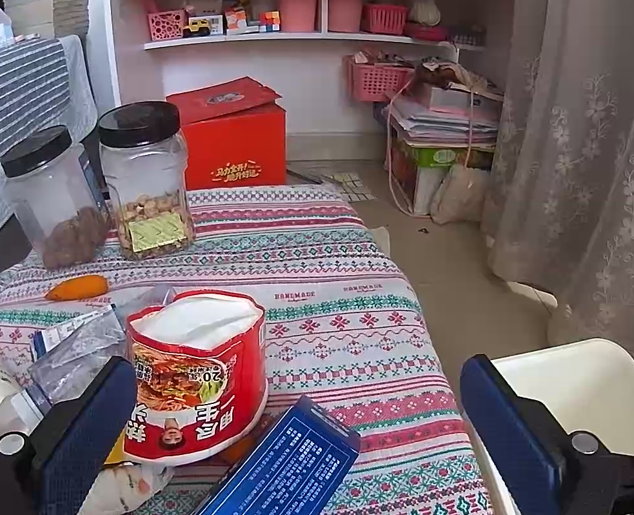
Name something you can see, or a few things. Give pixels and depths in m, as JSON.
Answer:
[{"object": "red noodle cup", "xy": [197, 378], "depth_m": 0.214}, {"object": "red box", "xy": [229, 139], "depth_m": 0.865}, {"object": "blue box", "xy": [278, 488], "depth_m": 0.208}, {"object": "white bin", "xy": [584, 410], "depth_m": 0.376}]

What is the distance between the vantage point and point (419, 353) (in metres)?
0.347

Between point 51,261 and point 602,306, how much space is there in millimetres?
799

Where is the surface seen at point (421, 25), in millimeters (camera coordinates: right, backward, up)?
(288, -920, 624)

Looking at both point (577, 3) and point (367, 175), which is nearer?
point (577, 3)

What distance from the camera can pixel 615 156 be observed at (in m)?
0.532

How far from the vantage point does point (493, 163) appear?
33.85 inches

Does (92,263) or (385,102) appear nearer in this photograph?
(92,263)

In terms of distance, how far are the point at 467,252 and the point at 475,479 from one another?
744 millimetres

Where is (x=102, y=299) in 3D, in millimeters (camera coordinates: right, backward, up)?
(-226, -377, -46)

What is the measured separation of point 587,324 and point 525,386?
1.009ft

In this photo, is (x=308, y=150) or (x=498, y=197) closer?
(x=498, y=197)

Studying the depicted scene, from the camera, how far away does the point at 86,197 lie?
1.364ft

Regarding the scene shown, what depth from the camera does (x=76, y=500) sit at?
0.064m

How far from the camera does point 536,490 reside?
0.063 m

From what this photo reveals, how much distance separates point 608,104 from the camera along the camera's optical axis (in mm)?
514

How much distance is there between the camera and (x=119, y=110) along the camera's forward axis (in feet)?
1.284

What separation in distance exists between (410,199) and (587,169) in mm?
532
